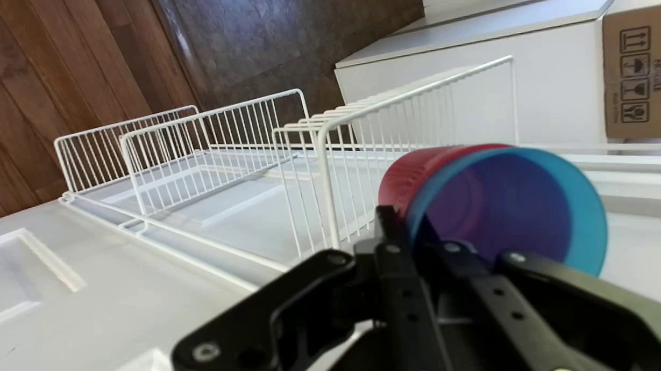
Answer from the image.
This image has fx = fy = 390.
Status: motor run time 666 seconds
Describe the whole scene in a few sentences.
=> A black gripper is next to a stack of colourful cups, with white wire racks beside them. White surfaces fill much of the view, and part of a cardboard box shows at the right edge. The floor in the background is partly brown wood and partly dark grey.
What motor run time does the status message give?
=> 666 seconds
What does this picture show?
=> It shows a black gripper by some nested colourful cups, near white wire racks.
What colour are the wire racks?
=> White
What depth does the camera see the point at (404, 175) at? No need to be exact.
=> 18 centimetres
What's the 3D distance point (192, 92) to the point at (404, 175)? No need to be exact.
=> 98 centimetres
